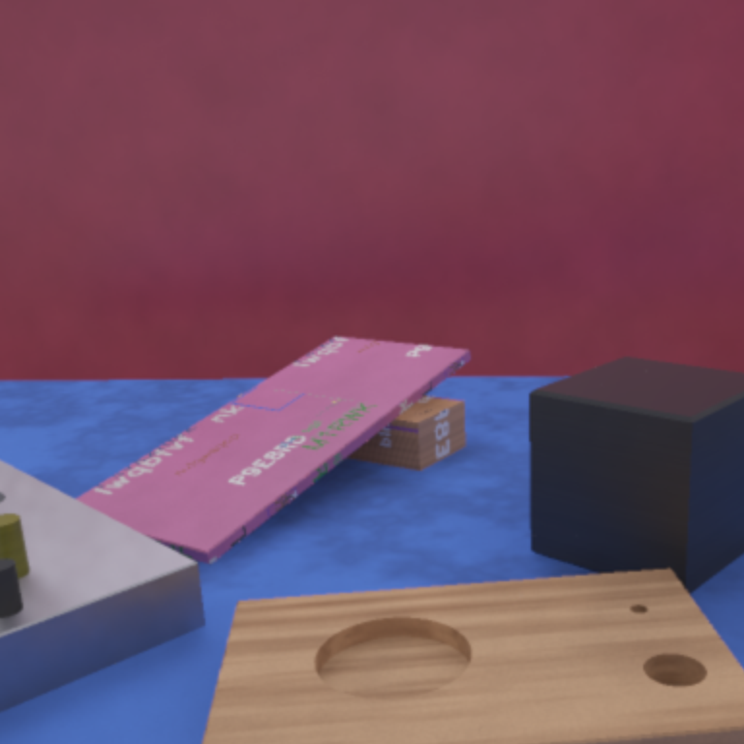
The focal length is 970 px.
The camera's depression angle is 14 degrees.
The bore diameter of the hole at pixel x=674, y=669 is 0.5 inches.
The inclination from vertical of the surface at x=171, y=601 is 0 degrees.
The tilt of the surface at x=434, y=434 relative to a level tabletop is 90 degrees.
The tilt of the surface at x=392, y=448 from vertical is 0 degrees.
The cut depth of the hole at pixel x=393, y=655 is 0.2 inches.
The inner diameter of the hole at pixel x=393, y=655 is 1.3 inches.
